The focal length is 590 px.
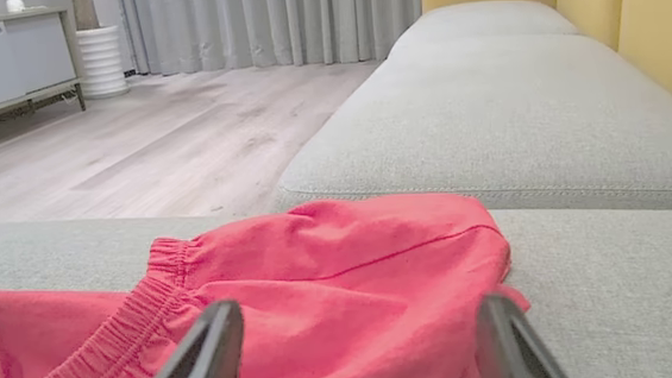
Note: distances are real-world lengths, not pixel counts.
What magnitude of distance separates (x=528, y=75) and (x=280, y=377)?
878 millimetres

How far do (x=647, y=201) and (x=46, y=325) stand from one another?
557 millimetres

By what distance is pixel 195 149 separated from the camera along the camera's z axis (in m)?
2.223

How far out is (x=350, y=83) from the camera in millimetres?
3148

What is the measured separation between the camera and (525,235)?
402 millimetres

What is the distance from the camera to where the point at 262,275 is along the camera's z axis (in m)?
0.275

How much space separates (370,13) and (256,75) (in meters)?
0.805

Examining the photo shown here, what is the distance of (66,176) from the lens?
2.052 m

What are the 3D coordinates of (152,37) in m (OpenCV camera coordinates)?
(-1.228, -1.006, 4.133)

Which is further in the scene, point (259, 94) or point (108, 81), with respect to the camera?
point (108, 81)

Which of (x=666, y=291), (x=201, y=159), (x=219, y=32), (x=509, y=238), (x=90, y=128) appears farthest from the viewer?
(x=219, y=32)

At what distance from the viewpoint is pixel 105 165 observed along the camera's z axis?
2121 millimetres

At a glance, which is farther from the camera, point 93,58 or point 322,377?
point 93,58

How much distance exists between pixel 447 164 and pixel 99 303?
1.583 feet

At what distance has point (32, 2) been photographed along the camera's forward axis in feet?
10.920

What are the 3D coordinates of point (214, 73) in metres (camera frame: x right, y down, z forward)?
(-0.778, -0.734, 3.924)

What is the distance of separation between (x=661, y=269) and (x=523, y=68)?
753mm

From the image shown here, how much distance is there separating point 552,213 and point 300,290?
286 millimetres

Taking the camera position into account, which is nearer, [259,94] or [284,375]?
[284,375]

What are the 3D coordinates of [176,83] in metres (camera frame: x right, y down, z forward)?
(-0.959, -0.624, 3.674)

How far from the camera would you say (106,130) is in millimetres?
2689

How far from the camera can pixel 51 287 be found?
1.272 ft

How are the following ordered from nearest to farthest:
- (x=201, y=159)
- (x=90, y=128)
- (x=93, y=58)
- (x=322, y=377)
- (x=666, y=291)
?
(x=322, y=377) < (x=666, y=291) < (x=201, y=159) < (x=90, y=128) < (x=93, y=58)
